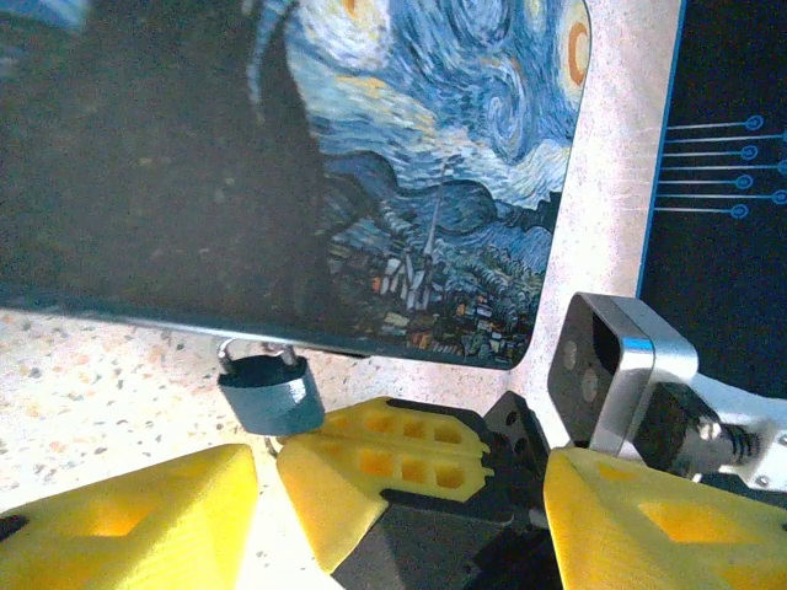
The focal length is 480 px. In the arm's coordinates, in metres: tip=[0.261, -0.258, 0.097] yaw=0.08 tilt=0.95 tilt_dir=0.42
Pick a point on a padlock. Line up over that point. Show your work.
Padlock: pixel (272, 393)
Going straight down, the gripper lands at: (233, 398)
Error right in the image ≈ 0.008 m
Error up in the image ≈ 0.000 m
Image right, in the arm's axes = (cos(yaw), sin(yaw)) = (cos(0.08), sin(0.08)) = (0.997, 0.080)
Image up, in the arm's axes = (-sin(yaw), cos(yaw)) = (-0.080, 0.997)
Move = error right × image right + error up × image up = 0.008 × (0.997, 0.080) + 0.000 × (-0.080, 0.997) = (0.008, 0.001) m
Goal = tip + move = (0.261, -0.258) + (0.008, 0.001) = (0.269, -0.257) m
Length of the move = √(0.008² + 0.001²) = 0.008 m
Lined up before moving (within 0.02 m)? 0.008 < 0.02, so yes
